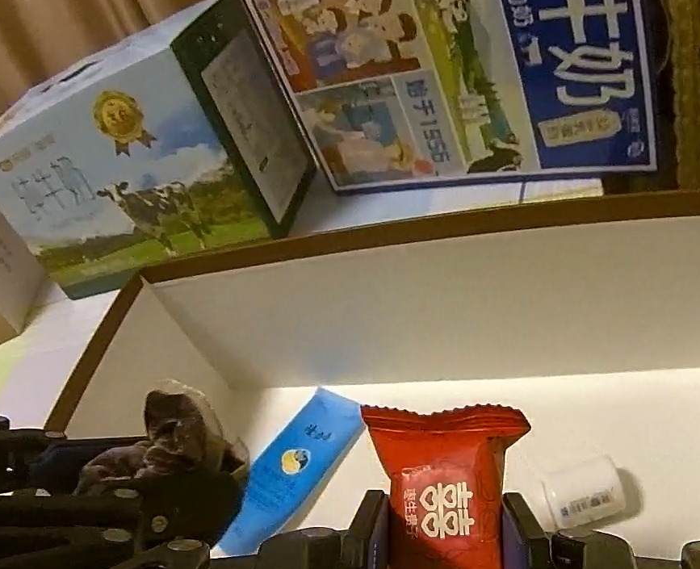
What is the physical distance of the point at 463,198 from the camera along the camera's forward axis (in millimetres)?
470

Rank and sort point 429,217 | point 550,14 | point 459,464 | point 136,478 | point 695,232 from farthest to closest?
point 550,14 → point 429,217 → point 695,232 → point 136,478 → point 459,464

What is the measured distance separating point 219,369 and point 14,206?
1.010 ft

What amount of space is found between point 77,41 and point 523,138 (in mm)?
1408

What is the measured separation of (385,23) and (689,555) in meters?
0.397

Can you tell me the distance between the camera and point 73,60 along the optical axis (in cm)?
144.3

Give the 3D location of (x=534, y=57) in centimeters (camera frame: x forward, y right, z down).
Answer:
(37.7, 11.9, -15.7)

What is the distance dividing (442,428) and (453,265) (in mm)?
145

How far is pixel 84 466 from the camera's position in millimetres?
173

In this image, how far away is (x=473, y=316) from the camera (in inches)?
11.58

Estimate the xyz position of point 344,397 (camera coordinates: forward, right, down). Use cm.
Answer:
(36.1, -0.4, 6.8)

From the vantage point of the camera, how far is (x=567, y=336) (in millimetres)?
287

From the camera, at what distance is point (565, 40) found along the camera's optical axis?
360mm

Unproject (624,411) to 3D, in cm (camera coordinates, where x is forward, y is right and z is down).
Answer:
(28.1, 14.0, 6.3)

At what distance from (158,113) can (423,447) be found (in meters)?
0.377

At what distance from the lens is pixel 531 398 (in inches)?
12.22

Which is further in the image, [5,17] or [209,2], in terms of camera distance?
[5,17]

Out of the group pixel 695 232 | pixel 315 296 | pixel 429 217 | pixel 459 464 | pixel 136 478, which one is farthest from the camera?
pixel 315 296

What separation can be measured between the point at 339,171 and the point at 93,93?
218 mm

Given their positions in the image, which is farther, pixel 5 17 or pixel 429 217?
pixel 5 17

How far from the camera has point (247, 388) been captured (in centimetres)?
40.2

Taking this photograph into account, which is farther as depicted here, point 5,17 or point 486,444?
point 5,17

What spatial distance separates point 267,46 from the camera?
44.4 cm
